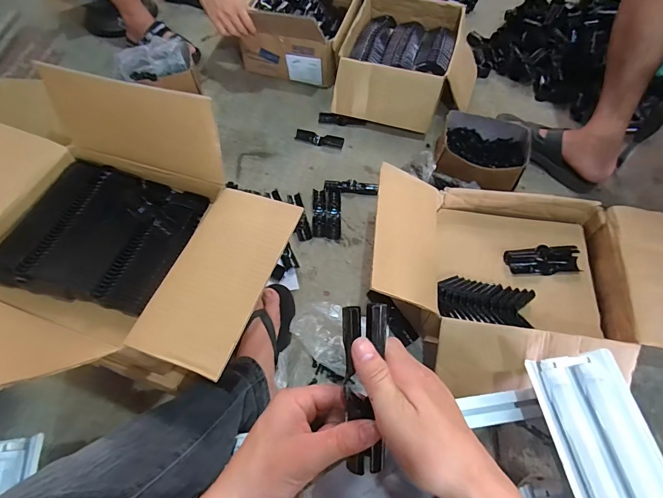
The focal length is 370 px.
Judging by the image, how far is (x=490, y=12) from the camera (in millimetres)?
1307

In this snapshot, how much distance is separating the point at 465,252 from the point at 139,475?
60.5 centimetres

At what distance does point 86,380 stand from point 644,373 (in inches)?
41.73

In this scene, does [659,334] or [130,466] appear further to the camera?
[659,334]

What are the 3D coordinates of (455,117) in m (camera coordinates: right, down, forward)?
(0.319, -0.338, 0.955)

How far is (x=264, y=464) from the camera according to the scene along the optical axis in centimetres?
27.1

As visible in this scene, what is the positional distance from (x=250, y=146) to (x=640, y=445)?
37.59 inches

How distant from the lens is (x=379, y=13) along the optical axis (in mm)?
1164

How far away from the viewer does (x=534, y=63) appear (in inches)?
43.25

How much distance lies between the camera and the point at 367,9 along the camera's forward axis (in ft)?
3.651

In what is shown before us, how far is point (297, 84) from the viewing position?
110.5 centimetres

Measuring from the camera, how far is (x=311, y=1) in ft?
3.693

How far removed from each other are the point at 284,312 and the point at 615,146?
0.812m

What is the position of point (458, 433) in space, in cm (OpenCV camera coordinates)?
(8.9, 12.9, 25.8)

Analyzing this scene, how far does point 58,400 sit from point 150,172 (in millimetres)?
460

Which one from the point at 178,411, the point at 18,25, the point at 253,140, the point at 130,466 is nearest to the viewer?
the point at 130,466

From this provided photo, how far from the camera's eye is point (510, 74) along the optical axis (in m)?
1.131

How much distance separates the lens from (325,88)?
110.1cm

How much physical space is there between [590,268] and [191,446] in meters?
0.753

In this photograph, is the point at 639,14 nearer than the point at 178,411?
No

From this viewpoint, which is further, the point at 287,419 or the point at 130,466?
the point at 130,466

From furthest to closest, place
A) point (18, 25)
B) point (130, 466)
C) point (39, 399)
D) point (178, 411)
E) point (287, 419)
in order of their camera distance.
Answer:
1. point (18, 25)
2. point (39, 399)
3. point (178, 411)
4. point (130, 466)
5. point (287, 419)

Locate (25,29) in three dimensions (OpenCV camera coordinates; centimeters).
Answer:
(-98.8, -70.8, 119.4)
